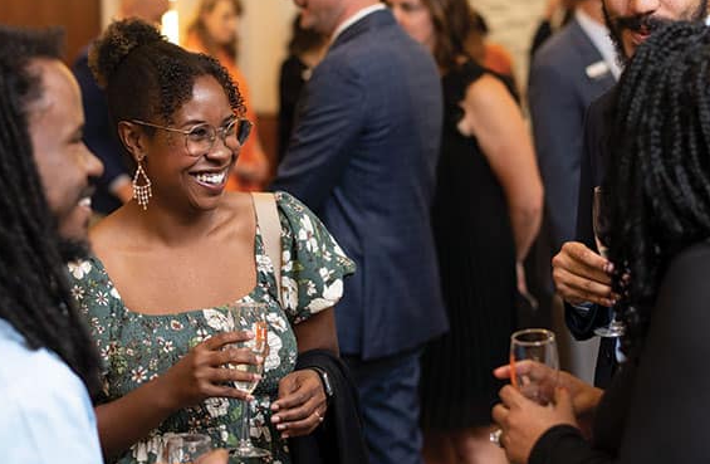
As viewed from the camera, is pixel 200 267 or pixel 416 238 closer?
pixel 200 267

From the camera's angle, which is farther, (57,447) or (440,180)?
(440,180)

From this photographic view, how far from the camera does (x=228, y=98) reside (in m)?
2.48

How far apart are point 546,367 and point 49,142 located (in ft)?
2.53

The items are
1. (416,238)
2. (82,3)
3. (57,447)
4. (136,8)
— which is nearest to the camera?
(57,447)

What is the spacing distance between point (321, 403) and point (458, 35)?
2.31 m

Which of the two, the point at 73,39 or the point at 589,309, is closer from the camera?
the point at 589,309

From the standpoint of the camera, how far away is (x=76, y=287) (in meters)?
2.27

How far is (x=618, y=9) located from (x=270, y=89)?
199 inches

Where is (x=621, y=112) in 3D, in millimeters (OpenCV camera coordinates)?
(335, -150, 1667)

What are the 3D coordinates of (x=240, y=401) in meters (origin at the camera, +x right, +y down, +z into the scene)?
(-0.20, 0.30, 2.31)

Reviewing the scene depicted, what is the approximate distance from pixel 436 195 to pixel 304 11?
0.74 meters

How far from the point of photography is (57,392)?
4.78 ft

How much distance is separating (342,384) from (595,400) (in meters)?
0.60

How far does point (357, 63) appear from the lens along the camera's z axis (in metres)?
3.64

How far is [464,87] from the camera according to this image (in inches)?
165

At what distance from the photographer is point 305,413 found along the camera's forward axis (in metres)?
2.25

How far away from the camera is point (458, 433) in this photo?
4180 mm

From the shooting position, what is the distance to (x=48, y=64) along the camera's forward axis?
5.23 ft

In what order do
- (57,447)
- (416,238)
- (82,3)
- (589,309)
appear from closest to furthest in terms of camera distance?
1. (57,447)
2. (589,309)
3. (416,238)
4. (82,3)

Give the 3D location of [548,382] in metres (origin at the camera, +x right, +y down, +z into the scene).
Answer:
(0.27, 0.21, 1.85)

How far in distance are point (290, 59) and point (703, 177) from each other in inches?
192

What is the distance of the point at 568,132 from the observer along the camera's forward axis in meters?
3.94
